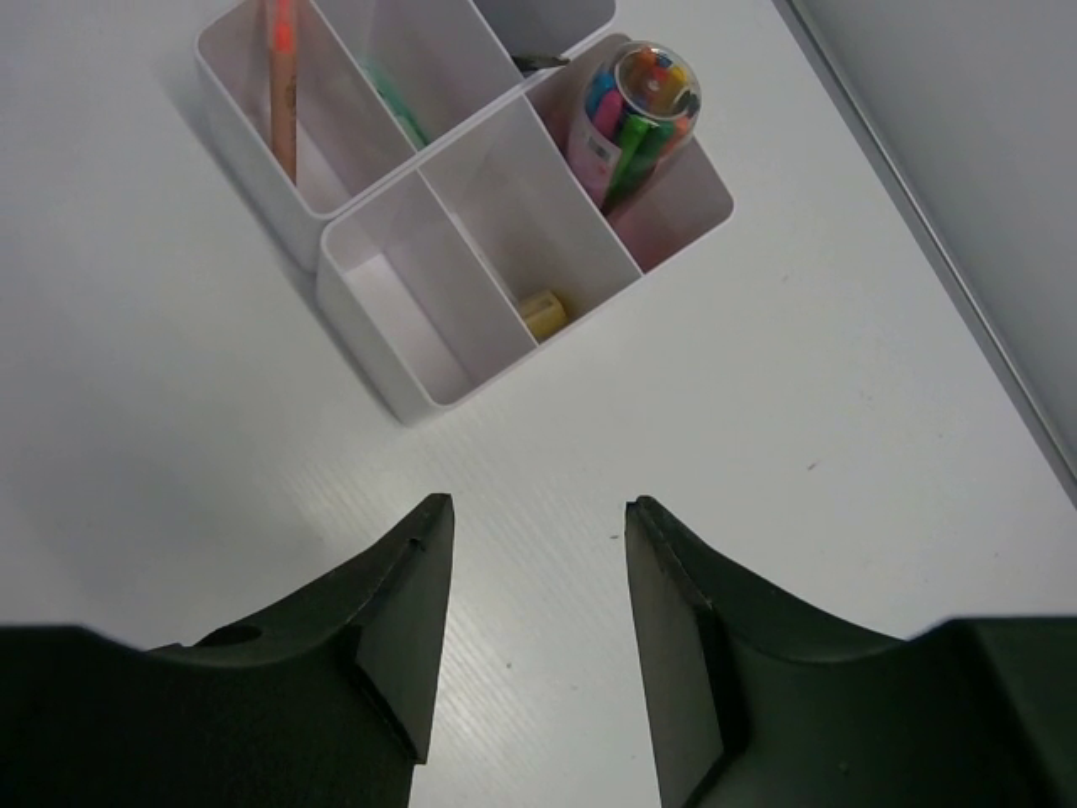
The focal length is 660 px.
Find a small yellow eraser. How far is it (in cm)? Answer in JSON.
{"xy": [541, 310], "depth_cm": 33.2}
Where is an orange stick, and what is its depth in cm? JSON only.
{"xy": [283, 85], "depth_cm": 28.9}
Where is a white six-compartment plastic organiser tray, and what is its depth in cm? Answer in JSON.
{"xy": [374, 357], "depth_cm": 31.5}
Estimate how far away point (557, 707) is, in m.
0.36
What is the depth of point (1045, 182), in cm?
52.1
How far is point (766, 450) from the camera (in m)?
0.44
